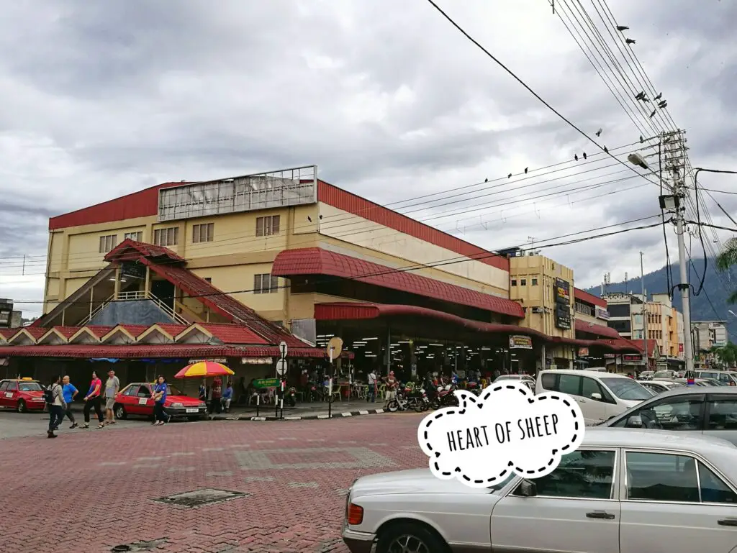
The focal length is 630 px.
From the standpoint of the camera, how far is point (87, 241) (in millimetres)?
44625

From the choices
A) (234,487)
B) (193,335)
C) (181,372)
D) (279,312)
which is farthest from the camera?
(279,312)

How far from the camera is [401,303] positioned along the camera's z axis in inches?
1630

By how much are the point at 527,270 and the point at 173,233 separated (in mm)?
32860

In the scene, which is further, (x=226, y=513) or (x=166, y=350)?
(x=166, y=350)

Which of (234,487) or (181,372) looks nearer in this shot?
(234,487)

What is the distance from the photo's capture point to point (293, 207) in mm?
35844

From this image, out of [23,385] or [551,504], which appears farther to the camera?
[23,385]

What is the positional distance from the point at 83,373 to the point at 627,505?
3572 cm

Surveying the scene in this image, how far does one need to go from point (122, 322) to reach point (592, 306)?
60.5 metres

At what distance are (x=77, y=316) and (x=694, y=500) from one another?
4111 centimetres

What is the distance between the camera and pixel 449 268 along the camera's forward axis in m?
48.2

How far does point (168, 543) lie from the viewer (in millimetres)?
7129

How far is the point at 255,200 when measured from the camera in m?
37.2

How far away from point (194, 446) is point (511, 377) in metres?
14.0

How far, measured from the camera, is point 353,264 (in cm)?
3522

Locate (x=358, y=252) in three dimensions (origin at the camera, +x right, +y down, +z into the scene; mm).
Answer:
(-583, -1425, 37750)

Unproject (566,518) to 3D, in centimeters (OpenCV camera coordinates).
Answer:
(154, 188, 489)

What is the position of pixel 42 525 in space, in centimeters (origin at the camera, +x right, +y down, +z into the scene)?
(-413, 315, 797)

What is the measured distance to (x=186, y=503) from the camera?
30.0ft

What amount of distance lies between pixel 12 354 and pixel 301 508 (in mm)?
30941

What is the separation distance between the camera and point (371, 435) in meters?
17.7

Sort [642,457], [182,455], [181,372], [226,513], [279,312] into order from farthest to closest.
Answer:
[279,312] → [181,372] → [182,455] → [226,513] → [642,457]
